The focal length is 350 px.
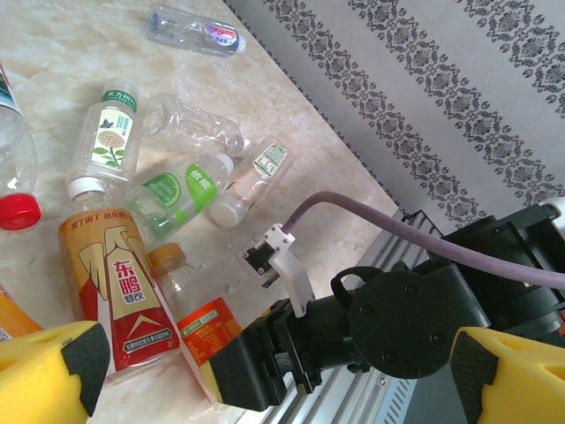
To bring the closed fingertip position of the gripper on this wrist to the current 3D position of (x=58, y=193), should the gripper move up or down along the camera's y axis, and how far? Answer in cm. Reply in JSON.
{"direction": "up", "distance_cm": 5.7}

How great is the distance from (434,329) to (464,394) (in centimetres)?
9.8

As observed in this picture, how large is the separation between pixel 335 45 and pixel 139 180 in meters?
0.56

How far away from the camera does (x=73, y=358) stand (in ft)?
0.26

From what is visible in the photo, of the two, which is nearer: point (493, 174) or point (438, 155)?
point (493, 174)

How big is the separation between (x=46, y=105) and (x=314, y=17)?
23.28 inches

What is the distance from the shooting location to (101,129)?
1.142ft

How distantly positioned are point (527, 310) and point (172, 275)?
1.031 feet

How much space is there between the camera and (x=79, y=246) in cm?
28.4

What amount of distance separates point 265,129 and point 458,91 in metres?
0.38

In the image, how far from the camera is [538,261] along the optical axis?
22.1cm

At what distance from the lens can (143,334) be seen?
265 millimetres

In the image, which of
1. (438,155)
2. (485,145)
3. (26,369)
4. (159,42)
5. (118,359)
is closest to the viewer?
(26,369)

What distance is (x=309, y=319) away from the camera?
27.4cm

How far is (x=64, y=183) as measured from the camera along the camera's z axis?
0.36 meters

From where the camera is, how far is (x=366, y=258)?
58.9 cm

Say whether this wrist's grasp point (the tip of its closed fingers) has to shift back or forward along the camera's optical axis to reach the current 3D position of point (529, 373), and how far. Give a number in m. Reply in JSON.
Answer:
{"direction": "back", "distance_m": 0.027}

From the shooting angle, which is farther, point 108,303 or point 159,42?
point 159,42

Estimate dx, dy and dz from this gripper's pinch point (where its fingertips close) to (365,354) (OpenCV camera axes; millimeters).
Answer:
(48, 43, 99)

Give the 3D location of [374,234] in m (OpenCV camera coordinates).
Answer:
(0.181, 0.036, 0.640)

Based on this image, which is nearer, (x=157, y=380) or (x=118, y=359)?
(x=118, y=359)

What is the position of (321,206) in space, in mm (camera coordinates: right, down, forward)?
(77, -15, 592)

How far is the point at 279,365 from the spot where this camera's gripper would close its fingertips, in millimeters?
181

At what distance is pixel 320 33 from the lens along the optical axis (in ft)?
2.51

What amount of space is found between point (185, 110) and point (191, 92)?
16.3 cm

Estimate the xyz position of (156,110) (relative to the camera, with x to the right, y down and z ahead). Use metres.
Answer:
(-0.142, -0.123, 0.409)

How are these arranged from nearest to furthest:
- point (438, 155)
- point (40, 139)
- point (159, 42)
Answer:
point (40, 139) → point (159, 42) → point (438, 155)
